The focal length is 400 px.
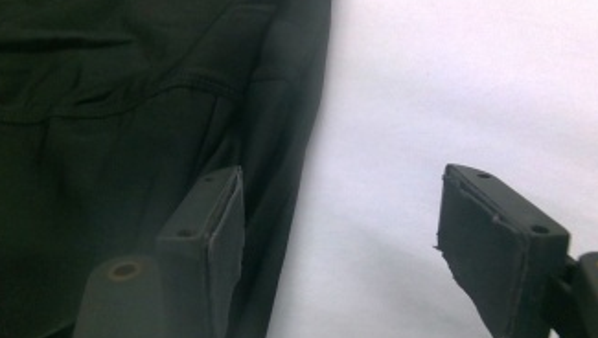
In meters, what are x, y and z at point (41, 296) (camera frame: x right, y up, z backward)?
(-0.090, -0.045, -0.141)

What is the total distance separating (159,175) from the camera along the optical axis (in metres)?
0.160

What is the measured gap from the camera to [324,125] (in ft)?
0.542

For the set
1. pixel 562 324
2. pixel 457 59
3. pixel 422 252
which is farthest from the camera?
pixel 457 59

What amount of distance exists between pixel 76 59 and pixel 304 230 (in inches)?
5.98

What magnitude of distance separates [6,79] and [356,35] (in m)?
0.176

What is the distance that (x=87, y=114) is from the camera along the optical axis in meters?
0.183

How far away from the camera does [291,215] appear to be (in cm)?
14.2

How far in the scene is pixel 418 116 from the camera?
16.2 cm

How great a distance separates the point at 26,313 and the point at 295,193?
0.101 meters

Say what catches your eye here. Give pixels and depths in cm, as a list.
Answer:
- cloth [83,89]: 19.3 cm

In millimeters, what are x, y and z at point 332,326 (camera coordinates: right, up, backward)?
(11, -50, -126)

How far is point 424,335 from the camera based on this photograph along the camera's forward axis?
0.398 feet

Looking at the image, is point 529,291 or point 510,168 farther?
point 510,168

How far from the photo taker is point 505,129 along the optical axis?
154 millimetres

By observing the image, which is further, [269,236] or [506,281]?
[269,236]

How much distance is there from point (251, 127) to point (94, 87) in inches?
3.39

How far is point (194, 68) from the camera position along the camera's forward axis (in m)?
0.182
